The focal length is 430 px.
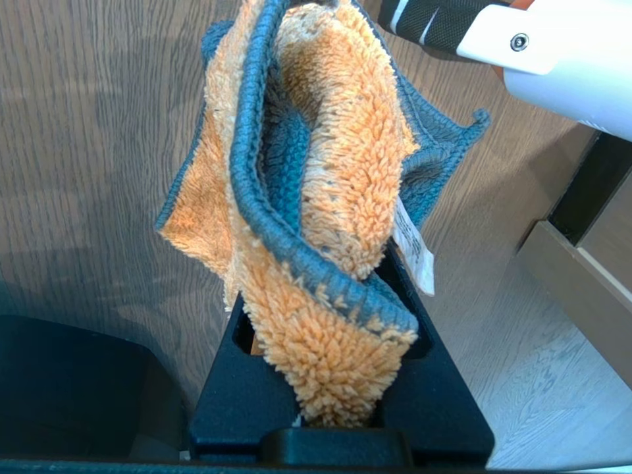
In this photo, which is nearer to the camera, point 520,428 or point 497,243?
point 497,243

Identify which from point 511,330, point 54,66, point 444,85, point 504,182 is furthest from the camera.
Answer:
point 511,330

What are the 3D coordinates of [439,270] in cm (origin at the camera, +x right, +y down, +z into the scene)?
(15.6, 4.2, 55.2)

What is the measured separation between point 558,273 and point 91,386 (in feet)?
1.711

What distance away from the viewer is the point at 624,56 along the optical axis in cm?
22.6

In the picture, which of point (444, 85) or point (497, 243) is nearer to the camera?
point (444, 85)

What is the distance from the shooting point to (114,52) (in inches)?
12.71

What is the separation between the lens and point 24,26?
0.984 feet

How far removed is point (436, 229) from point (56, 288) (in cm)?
43.8

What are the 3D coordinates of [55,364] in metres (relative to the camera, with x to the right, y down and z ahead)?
(-0.252, 0.123, 0.391)

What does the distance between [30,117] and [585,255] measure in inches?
22.31

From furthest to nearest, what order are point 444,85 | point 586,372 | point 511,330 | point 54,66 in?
point 586,372 → point 511,330 → point 444,85 → point 54,66

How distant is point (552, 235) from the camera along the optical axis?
0.511m

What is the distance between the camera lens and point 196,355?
557 millimetres

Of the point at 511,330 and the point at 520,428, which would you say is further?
the point at 520,428

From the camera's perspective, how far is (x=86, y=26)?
308 mm

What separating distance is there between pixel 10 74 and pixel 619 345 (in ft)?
2.039

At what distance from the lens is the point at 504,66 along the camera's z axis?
0.264 m

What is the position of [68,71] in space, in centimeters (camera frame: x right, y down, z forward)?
(-19.8, -13.2, 32.4)

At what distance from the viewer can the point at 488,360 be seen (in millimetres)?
705

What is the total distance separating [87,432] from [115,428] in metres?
0.029

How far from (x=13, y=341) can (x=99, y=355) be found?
0.080m

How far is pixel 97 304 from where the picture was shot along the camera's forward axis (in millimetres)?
475
